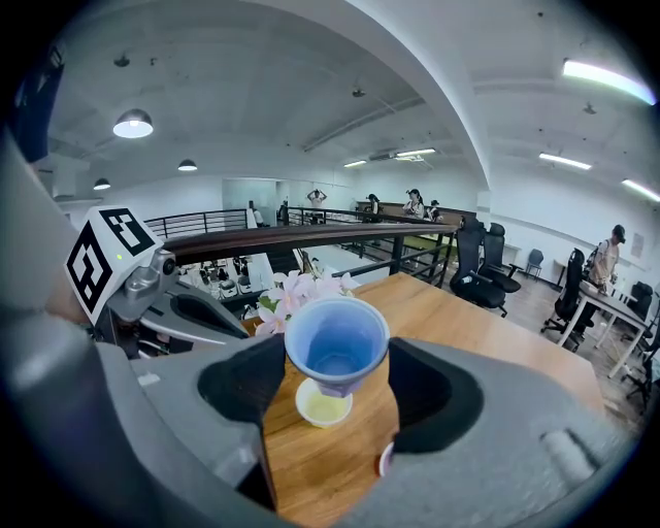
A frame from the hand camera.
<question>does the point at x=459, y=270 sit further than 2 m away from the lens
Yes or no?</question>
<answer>no</answer>
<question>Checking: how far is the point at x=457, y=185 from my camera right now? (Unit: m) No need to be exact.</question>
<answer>about 3.8 m</answer>
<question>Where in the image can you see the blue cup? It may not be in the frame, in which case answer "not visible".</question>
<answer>x=336, y=350</answer>
